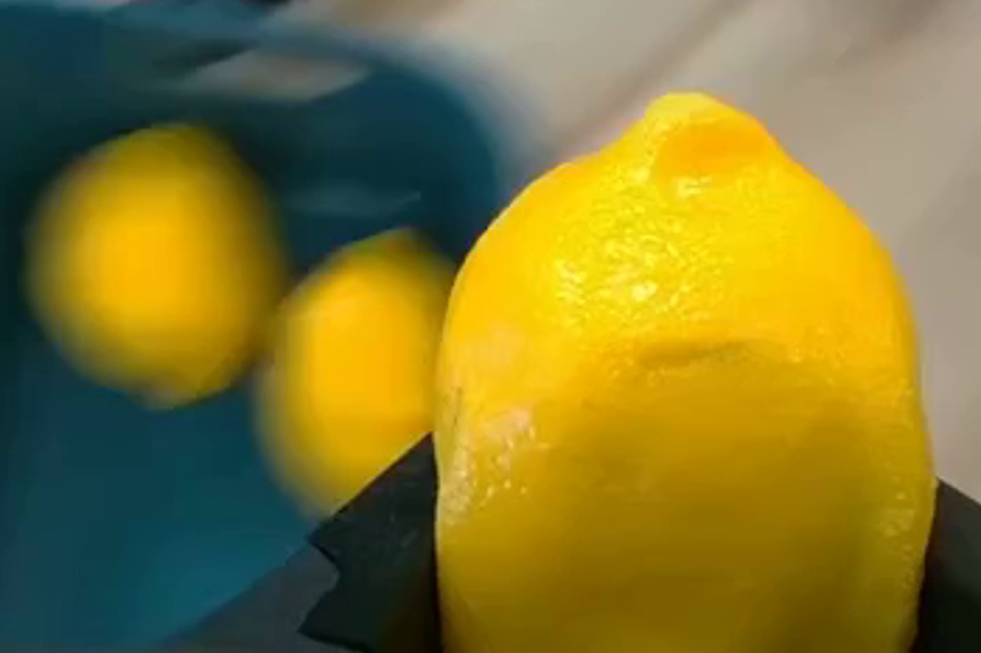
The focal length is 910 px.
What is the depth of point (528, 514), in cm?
7.1
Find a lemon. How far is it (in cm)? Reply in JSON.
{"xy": [688, 489], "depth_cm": 7.0}
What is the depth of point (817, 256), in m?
0.077
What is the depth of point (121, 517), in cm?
25.3
